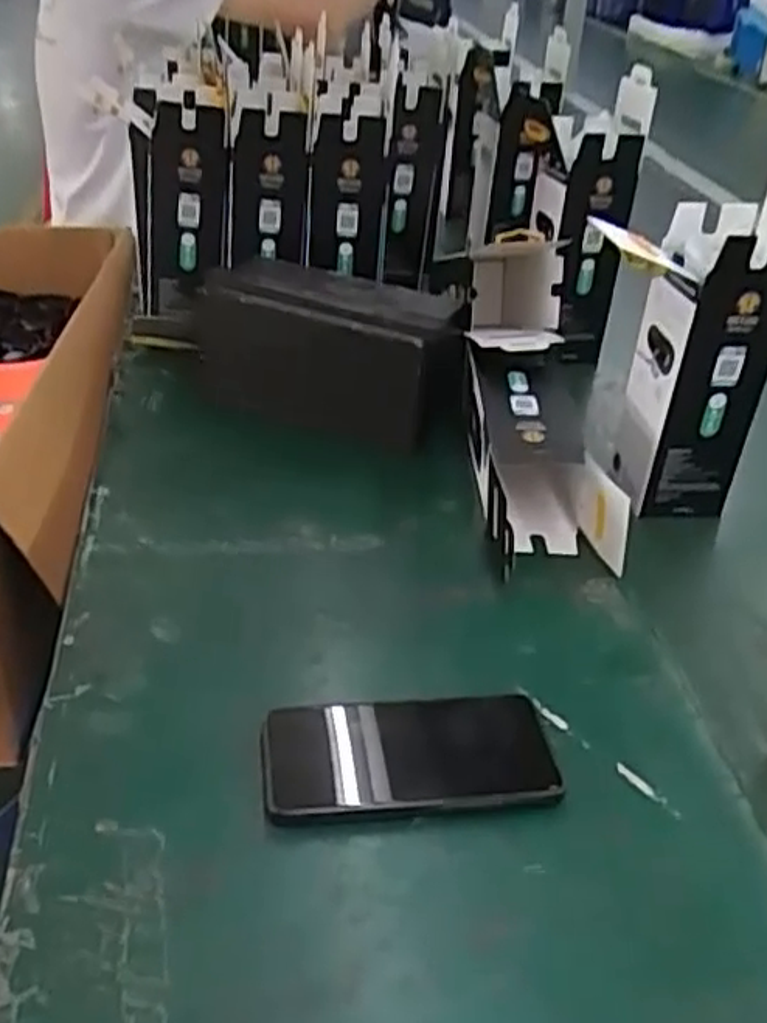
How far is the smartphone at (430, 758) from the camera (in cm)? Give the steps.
Edge pixels: (262, 767), (549, 745)
Real span across the line of sight ≈ 16.5 cm
Span in pixels = √((549 − 262)² + (767 − 745)²) = 288 px
Focal length ≈ 930 px
Distance = focal length × real span ÷ span in pixels = 930 × 16.5 ÷ 288 = 53.3 cm
